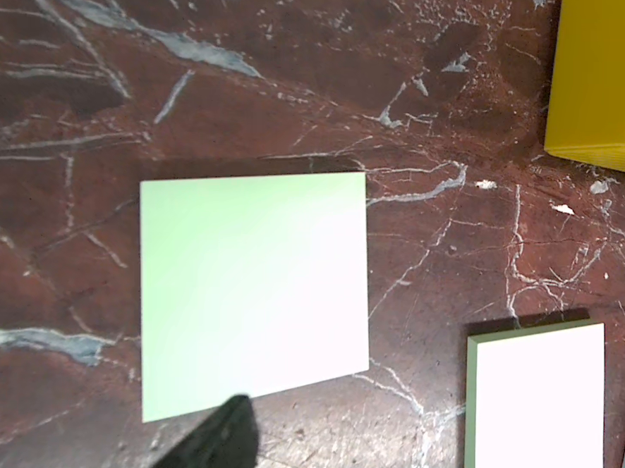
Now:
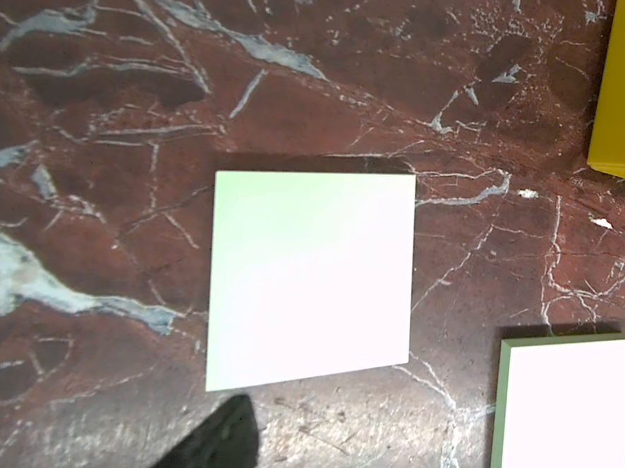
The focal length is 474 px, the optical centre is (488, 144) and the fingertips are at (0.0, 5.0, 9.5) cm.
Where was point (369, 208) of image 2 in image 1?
[317, 210]
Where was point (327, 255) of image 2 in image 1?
[273, 263]
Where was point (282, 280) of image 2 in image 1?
[224, 295]
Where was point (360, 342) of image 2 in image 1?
[315, 351]
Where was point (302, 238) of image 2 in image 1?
[244, 248]
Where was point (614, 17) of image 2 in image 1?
[561, 0]
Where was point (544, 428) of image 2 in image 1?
[517, 424]
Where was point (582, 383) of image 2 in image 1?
[553, 372]
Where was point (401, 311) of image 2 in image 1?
[359, 316]
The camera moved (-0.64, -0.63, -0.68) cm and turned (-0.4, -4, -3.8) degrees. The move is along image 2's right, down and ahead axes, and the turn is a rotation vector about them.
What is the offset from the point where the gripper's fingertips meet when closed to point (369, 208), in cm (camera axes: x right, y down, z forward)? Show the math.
Match in image 1: (317, 210)
Lens distortion: small
Corrected for the turn = (317, 210) rotated by (0.4, 4, 3.8) degrees = (350, 195)
Disparity in x = 350 - 369 = -19 px
Pixels from centre = 350 - 488 = -138 px
Depth = (focal length * move right - pixels from centre * move ahead) / disparity = (474 * (-0.64) - (-138) * (-0.68)) / (-19) = (-303.36 - 93.84) / (-19) = -397.2 / (-19) = 20.9 cm
Right of the camera = (x - centre x) * depth / focal length = (369 - 488) * 20.9 / 474 = -5.2 cm
Down from the camera = (y - centre y) * depth / focal length = (208 - 144) * 20.9 / 474 = 2.8 cm
Offset = (right, down, depth) - fingertips = (-5.2, 2.8, 20.9) - (0.0, 5.0, 9.5) = (-5.2, -2.2, 11.4) cm
Would closing now pinch that exact spot? no
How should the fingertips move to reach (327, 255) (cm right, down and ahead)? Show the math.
Match in image 1: (273, 263)
Lens distortion: small
Corrected for the turn = (273, 263) rotated by (0.4, 4, 3.8) degrees = (305, 243)
Disparity in x = 305 - 327 = -22 px
Pixels from centre = 305 - 488 = -183 px
Depth = (focal length * move right - pixels from centre * move ahead) / disparity = (474 * (-0.64) - (-183) * (-0.68)) / (-22) = (-303.36 - 124.44) / (-22) = -427.8 / (-22) = 19.4 cm
Right of the camera ≈ -6.6 cm
Down from the camera ≈ 4.3 cm
Offset = (right, down, depth) - fingertips = (-6.6, 4.3, 19.4) - (0.0, 5.0, 9.5) = (-6.6, -0.7, 9.9) cm
Would closing now pinch that exact spot? no
